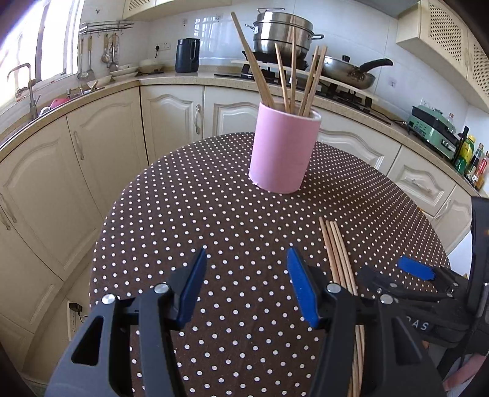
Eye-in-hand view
Query: gripper aperture needed for the pink cup? Spell it out.
Result: eight centimetres
Query: Along the viewing direction, how far away is the tan wooden chopstick at x=282, y=75? Spell it out.
Result: twenty-three centimetres
Query: What is the true 3D distance from the pink cup at x=286, y=138 to the tan wooden chopstick at x=282, y=75? Spell it out.
Result: twelve centimetres
